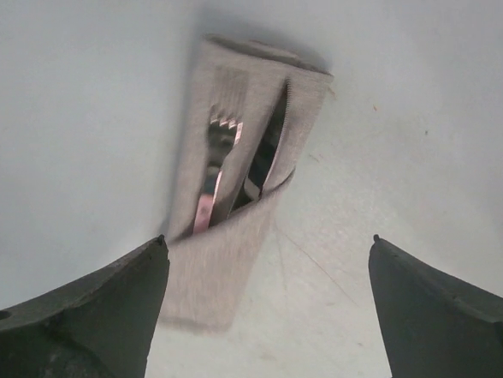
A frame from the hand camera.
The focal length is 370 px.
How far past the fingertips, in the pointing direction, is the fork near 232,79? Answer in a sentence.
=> Measured along the approach axis, the fingertips are short of the fork near 232,79 by 14.5 centimeters.
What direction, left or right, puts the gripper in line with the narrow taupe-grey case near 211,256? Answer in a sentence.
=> To line up with the narrow taupe-grey case near 211,256, the gripper must shift left.
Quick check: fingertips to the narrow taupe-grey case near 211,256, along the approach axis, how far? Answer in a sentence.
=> The forward offset of the narrow taupe-grey case near 211,256 from the gripper's fingertips along the approach axis is 8.0 centimeters.
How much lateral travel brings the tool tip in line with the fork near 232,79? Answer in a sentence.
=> With respect to the gripper tips, the lateral displacement of the fork near 232,79 is 2.5 centimeters to the left.
